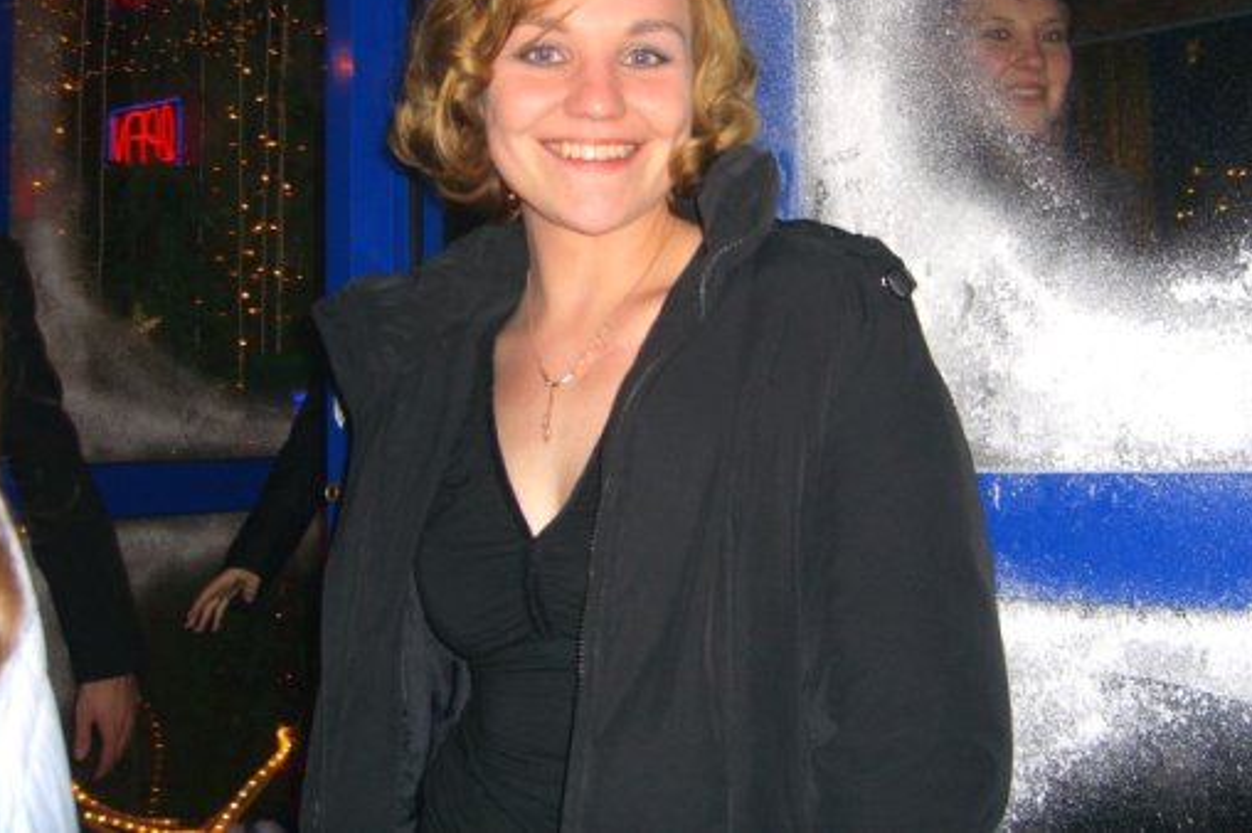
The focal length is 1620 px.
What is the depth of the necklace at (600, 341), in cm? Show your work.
Edges: (651, 262), (541, 439)
Actual span ≈ 14.3 cm
Span in pixels = sqrt((651 - 541)^2 + (439 - 262)^2) = 208 px
Distance from the camera = focal length * actual span / span in pixels = 1620 * 14.3 / 208 = 111.4 cm
